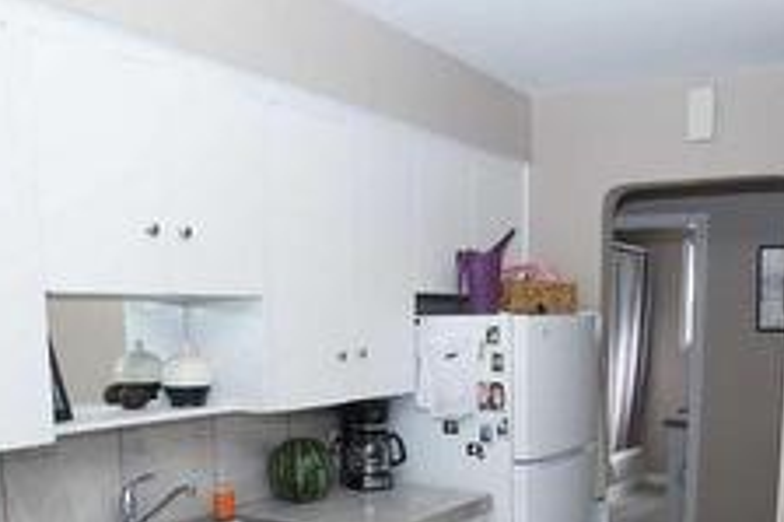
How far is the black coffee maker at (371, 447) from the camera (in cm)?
281.1
